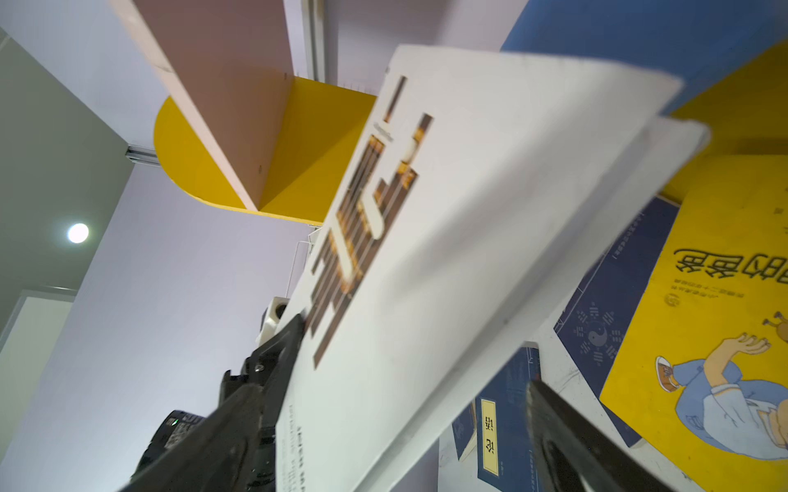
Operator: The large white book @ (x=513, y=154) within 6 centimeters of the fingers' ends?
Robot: no
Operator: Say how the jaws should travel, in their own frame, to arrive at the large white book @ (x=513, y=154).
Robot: 3.8 centimeters right / 7.1 centimeters up / 2.2 centimeters forward
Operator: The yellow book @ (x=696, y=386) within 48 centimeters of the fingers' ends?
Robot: yes
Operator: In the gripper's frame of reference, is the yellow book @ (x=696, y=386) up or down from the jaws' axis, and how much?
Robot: 9.1 centimeters down
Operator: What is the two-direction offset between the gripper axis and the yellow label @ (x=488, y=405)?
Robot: 16.5 centimeters right / 34.6 centimeters down
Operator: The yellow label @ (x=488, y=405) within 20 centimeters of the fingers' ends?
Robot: no
